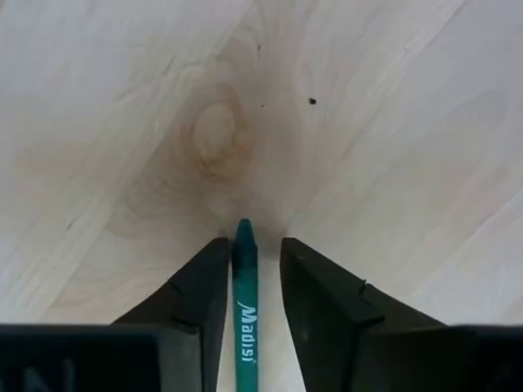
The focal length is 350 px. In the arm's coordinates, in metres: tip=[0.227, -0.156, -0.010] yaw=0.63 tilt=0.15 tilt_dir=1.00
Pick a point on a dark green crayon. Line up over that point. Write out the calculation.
Dark green crayon: pixel (246, 294)
Going straight down, the gripper lands at: (251, 261)
Error right in the image ≈ -0.002 m
Error up in the image ≈ -0.011 m
Image right, in the arm's axes = (cos(yaw), sin(yaw)) = (cos(0.63), sin(0.63)) = (0.808, 0.589)
Image up, in the arm's axes = (-sin(yaw), cos(yaw)) = (-0.589, 0.808)
Move = error right * image right + error up * image up = -0.002 * (0.808, 0.589) + (-0.011) * (-0.589, 0.808) = (0.005, -0.010) m
Target = tip + move = (0.227, -0.156) + (0.005, -0.010) = (0.232, -0.166) m
Length of the move = sqrt(0.005^2 + (-0.010)^2) = 0.011 m
Already lined up (within 0.02 m)? 0.011 < 0.02, so yes
